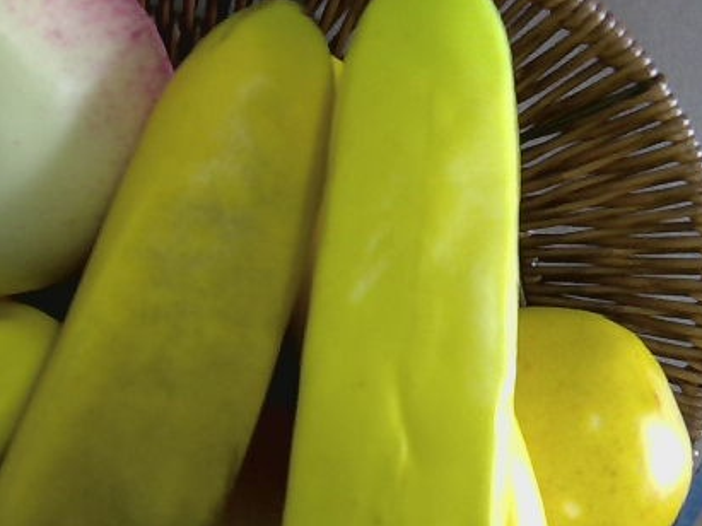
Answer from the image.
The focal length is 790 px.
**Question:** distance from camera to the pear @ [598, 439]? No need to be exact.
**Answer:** 18cm

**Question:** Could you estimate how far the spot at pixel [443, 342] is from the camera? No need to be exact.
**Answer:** 11cm

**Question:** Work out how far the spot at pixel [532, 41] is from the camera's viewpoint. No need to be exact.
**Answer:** 20cm

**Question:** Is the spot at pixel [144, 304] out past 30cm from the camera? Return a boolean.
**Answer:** False

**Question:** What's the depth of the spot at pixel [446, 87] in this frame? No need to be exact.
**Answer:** 12cm

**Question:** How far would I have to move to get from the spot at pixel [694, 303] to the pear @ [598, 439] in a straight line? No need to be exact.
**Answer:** 6cm

